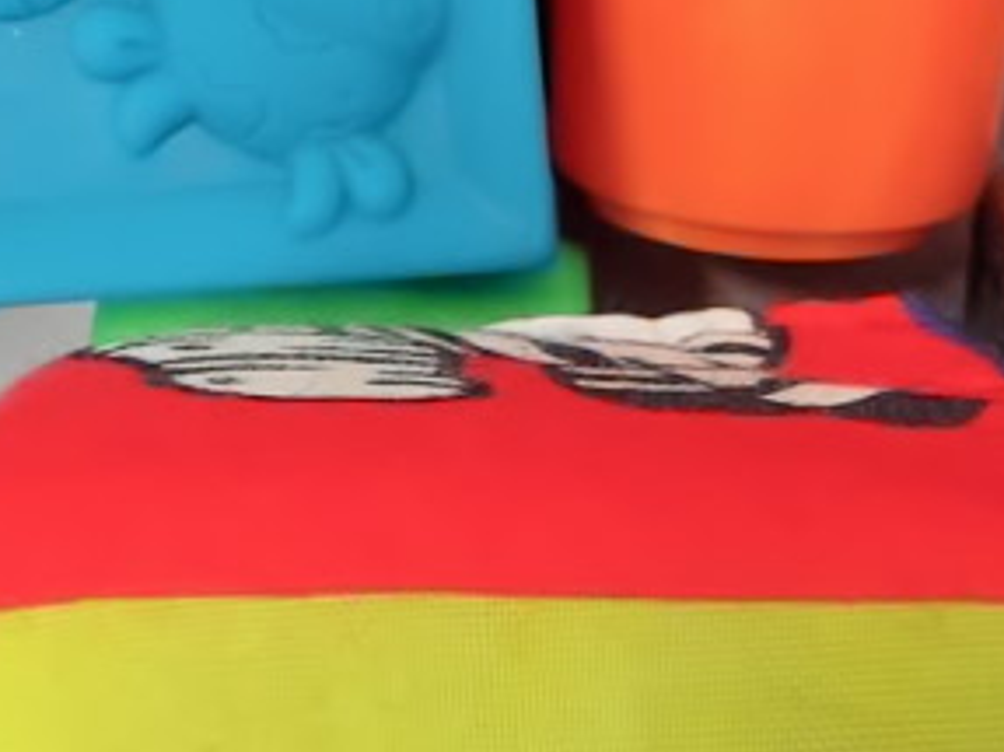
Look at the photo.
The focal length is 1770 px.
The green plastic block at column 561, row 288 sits 15 cm from the camera.
